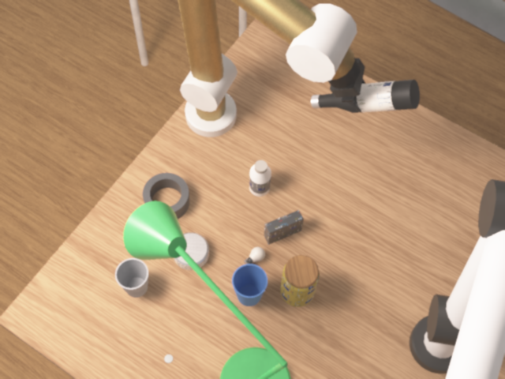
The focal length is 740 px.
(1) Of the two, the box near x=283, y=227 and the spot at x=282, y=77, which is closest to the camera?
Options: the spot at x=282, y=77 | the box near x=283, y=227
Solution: the box near x=283, y=227
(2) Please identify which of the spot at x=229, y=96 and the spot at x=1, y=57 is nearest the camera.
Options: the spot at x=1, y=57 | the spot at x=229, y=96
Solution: the spot at x=229, y=96
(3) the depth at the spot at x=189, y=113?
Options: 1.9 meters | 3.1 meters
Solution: 1.9 meters
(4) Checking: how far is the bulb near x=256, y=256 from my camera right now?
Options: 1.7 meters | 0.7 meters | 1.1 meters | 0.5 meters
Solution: 1.7 meters
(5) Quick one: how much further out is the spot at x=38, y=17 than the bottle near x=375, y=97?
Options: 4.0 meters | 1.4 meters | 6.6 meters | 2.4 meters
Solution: 1.4 meters
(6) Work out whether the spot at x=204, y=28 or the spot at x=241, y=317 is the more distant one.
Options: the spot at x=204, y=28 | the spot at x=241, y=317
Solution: the spot at x=204, y=28
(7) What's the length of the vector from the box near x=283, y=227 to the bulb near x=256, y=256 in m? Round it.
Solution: 0.1 meters
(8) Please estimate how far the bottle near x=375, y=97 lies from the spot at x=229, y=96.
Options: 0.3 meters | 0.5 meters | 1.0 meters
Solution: 0.5 meters
